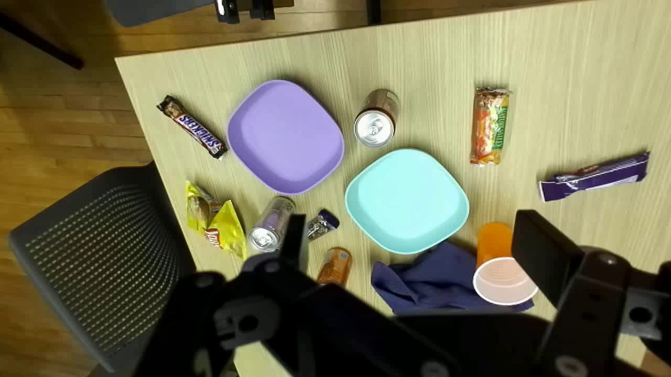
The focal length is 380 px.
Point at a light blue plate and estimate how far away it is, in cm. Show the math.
Location: (406, 200)
Edge pixels: (372, 163), (440, 241)
Apparent span = sqrt((440 - 372)**2 + (241 - 163)**2) = 103 px
Real span ~ 18.4 cm
Depth = focal length * real span / apparent span = 380 * 18.4 / 103 = 67.9 cm
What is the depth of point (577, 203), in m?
0.615
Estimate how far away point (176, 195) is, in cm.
78.2
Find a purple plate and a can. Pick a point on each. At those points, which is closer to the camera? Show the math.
Purple plate: pixel (283, 132), depth ~ 66.1 cm
Can: pixel (376, 118), depth ~ 50.9 cm
Depths: 50.9 < 66.1
Answer: can
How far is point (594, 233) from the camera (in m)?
0.634
